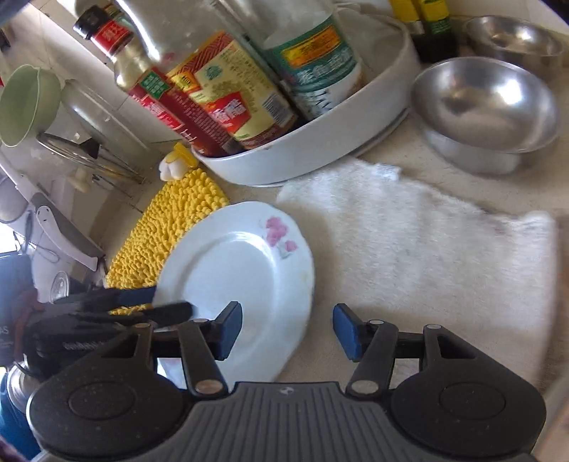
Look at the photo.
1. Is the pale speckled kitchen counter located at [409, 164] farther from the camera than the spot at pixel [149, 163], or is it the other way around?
The spot at pixel [149, 163]
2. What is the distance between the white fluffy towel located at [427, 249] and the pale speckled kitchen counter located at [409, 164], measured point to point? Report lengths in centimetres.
Roughly 7.7 centimeters
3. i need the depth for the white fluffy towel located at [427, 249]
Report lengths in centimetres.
Roughly 14.9 centimeters
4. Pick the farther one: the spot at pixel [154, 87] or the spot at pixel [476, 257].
The spot at pixel [154, 87]
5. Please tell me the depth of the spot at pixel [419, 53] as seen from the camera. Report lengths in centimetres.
Roughly 21.9 centimeters
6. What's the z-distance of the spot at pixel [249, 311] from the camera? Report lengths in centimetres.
Roughly 17.1 centimeters
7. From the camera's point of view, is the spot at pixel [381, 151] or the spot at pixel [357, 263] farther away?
The spot at pixel [381, 151]
